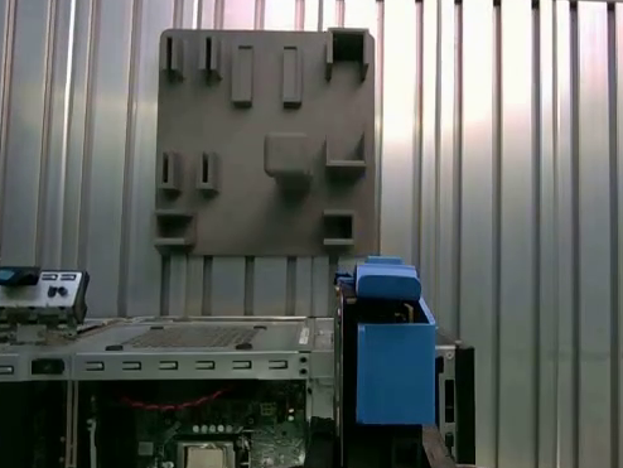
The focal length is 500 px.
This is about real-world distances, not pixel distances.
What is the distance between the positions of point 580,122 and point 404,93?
0.181 meters

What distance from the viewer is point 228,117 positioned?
479 mm

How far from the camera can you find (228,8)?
492 mm

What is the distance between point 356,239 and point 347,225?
0.035 m

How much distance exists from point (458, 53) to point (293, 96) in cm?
17.2

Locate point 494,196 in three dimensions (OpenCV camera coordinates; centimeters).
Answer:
(18.0, -3.7, 47.9)

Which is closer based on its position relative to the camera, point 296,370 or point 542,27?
point 296,370

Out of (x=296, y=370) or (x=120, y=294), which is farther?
(x=120, y=294)

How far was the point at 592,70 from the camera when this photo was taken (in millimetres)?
483

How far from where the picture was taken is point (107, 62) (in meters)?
0.492

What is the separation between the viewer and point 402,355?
12.0 centimetres

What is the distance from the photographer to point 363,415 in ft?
0.393

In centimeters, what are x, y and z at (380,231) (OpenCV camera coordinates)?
(6.7, -0.3, 48.0)

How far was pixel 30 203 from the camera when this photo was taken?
48.7 centimetres

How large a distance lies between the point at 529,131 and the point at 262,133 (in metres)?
0.262

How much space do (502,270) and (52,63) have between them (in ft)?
1.573

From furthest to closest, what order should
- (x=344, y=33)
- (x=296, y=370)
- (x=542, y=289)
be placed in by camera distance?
(x=542, y=289)
(x=344, y=33)
(x=296, y=370)

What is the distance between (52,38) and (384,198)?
357mm

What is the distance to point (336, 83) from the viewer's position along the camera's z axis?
0.479 m

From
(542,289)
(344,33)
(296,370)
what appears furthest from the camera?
(542,289)

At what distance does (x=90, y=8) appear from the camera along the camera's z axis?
0.494 m

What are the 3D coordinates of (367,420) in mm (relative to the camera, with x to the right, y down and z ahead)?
(14, 45, 120)
